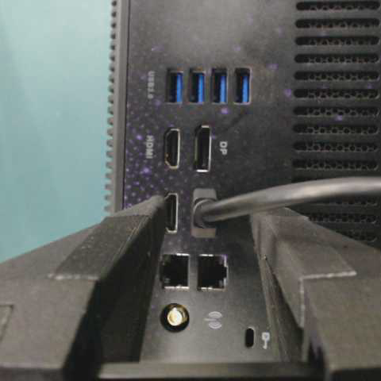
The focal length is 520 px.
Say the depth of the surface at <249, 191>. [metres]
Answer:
Maybe 0.196 meters.
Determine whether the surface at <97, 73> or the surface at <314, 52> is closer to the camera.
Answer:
The surface at <314, 52>.
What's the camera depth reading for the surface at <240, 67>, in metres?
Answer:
Around 0.199 meters.
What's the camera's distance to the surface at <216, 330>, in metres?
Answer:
It's 0.198 meters away.
